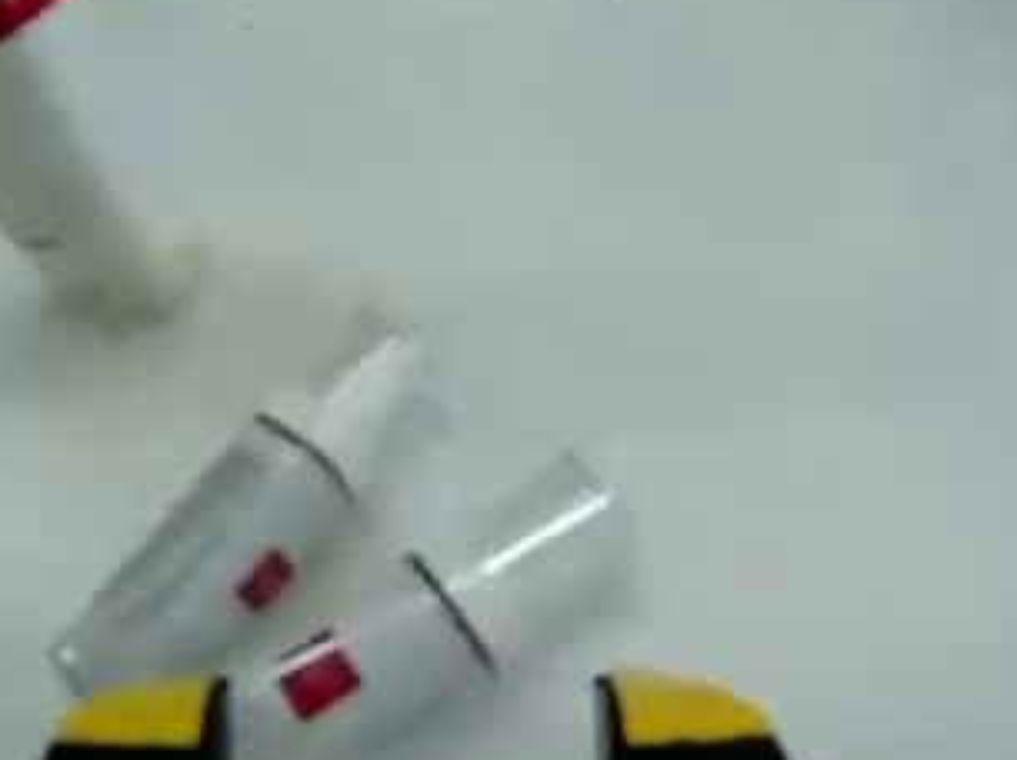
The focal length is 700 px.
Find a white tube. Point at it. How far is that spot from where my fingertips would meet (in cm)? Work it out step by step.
Where the fingertips would meet: at (473, 655), depth ~ 12.8 cm
White tube: at (275, 501), depth ~ 15.3 cm
Ahead = object depth - fingertip depth = 15.3 - 12.8 = 2.5 cm
Right of the fingertips ~ -4.3 cm
Down from the fingertips ~ -2.6 cm
Straight-line distance = sqrt(ahead**2 + right**2 + down**2) = sqrt(2.5**2 + (-4.3)**2 + (-2.6)**2) = 5.6 cm
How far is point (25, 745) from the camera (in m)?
0.152
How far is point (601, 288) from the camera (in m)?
0.205
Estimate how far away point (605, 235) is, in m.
0.218
